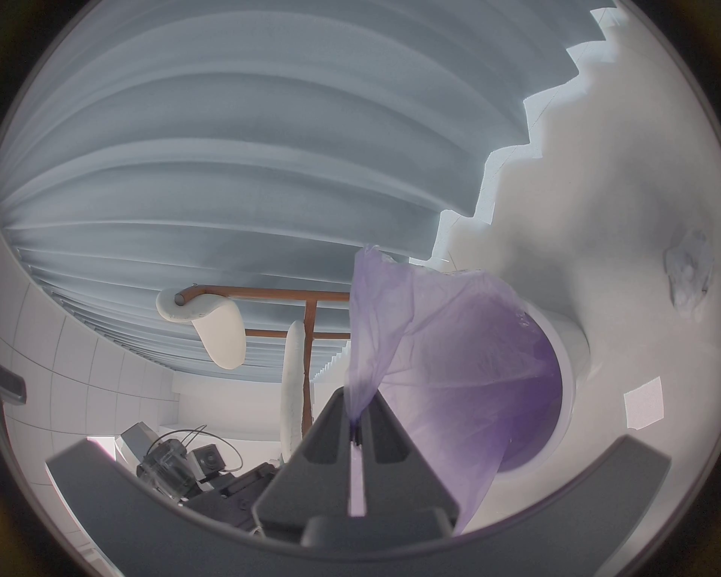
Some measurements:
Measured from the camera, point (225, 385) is 304.6 cm away.
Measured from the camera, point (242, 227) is 41.9 cm away.
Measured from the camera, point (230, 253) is 53.1 cm away.
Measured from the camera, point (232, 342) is 62.6 cm away.
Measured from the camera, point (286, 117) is 26.0 cm away.
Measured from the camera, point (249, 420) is 288.0 cm away.
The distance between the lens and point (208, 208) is 37.4 cm.
